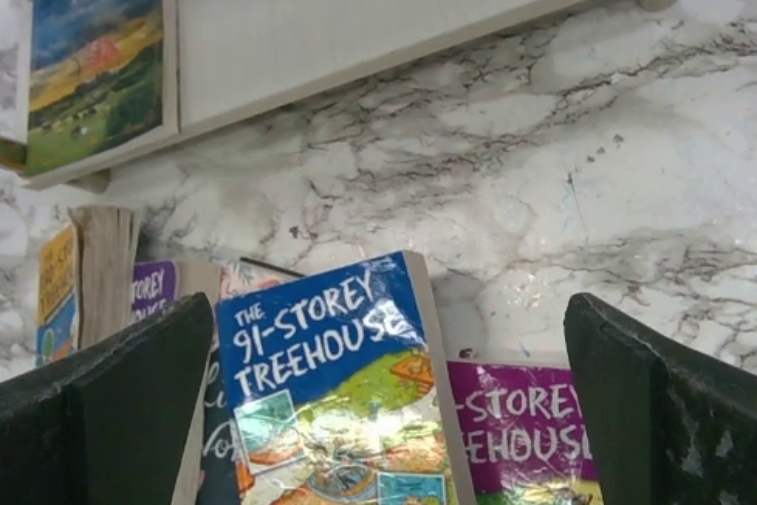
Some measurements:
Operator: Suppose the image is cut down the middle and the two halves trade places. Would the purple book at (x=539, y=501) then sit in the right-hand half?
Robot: no
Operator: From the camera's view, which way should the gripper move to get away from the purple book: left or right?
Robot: left
